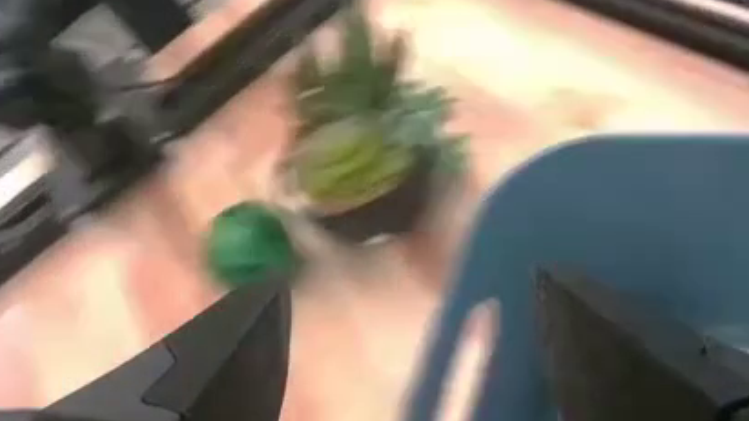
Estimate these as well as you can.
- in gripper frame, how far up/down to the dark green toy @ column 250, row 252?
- 112 mm down
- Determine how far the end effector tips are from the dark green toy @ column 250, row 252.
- approx. 268 mm
